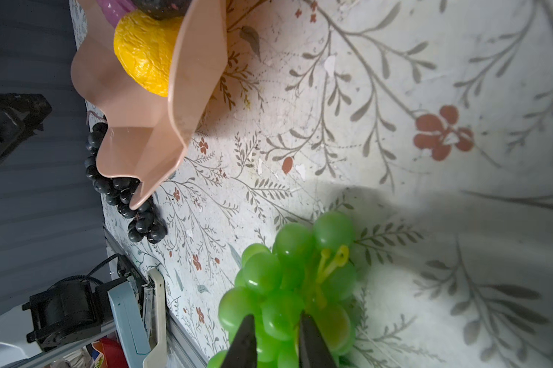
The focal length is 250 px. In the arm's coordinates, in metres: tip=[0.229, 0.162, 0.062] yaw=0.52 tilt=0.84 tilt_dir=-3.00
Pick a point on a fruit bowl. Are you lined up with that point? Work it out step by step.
Fruit bowl: pixel (152, 121)
Where the gripper would land, going straight down: (347, 275)
Error right in the image ≈ -0.189 m
Error up in the image ≈ 0.079 m
Image right, in the arm's axes = (cos(yaw), sin(yaw)) = (cos(0.52), sin(0.52)) = (0.868, 0.497)
Image up, in the arm's axes = (-sin(yaw), cos(yaw)) = (-0.497, 0.868)
Move = error right × image right + error up × image up = -0.189 × (0.868, 0.497) + 0.079 × (-0.497, 0.868) = (-0.203, -0.025) m
New position = tip + move = (0.229, 0.162) + (-0.203, -0.025) = (0.026, 0.137) m
Length of the move = √((-0.203)² + (-0.025)²) = 0.205 m
Lined up (within 0.02 m)? 0.205 ≥ 0.02, so no
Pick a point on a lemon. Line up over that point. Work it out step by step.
Lemon: pixel (144, 37)
Where the gripper would land, going straight down: (347, 275)
Error right in the image ≈ -0.123 m
Error up in the image ≈ 0.126 m
Image right, in the arm's axes = (cos(yaw), sin(yaw)) = (cos(0.52), sin(0.52)) = (0.868, 0.497)
Image up, in the arm's axes = (-sin(yaw), cos(yaw)) = (-0.497, 0.868)
Move = error right × image right + error up × image up = -0.123 × (0.868, 0.497) + 0.126 × (-0.497, 0.868) = (-0.169, 0.048) m
New position = tip + move = (0.229, 0.162) + (-0.169, 0.048) = (0.060, 0.210) m
Length of the move = √((-0.169)² + 0.048²) = 0.176 m
Lined up already (within 0.02 m)? 0.176 ≥ 0.02, so no
